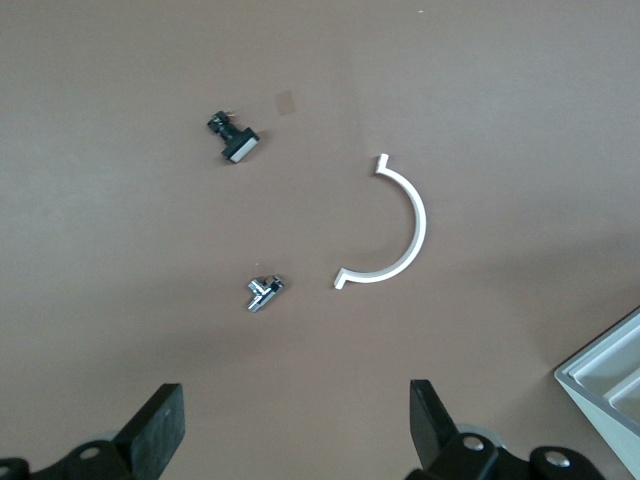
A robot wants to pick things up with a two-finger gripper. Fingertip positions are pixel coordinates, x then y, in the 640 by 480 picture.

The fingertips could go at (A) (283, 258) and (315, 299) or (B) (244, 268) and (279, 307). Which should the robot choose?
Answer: B

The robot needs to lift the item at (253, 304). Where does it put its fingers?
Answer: [[248, 273], [274, 302]]

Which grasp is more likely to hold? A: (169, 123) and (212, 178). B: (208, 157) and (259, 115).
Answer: B

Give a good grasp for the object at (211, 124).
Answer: [[216, 157], [258, 122]]

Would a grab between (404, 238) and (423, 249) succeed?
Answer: Yes

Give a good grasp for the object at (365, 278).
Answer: [[405, 237], [425, 244]]

